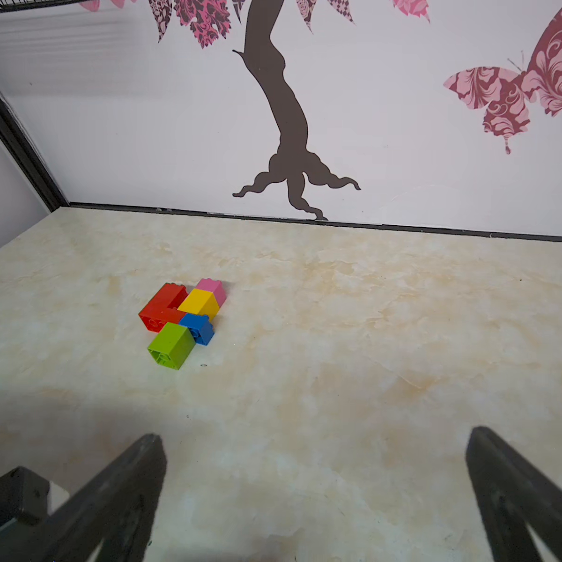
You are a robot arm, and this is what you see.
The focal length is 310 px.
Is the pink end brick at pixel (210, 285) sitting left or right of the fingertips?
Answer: Left.
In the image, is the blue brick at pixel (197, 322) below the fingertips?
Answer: Nope.
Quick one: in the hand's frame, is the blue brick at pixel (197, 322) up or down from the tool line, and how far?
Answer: Down: 14.3 cm.
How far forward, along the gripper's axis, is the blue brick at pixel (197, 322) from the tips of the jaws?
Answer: 26.1 cm.
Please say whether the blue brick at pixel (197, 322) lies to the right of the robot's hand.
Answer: Nope.
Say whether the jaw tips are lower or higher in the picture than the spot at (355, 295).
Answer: Lower.
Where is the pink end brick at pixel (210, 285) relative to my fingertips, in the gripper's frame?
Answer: Left: 15.1 cm, then down: 12.7 cm, then forward: 32.2 cm.
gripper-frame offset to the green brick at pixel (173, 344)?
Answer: Left: 17.2 cm, then down: 15.2 cm, then forward: 23.3 cm.
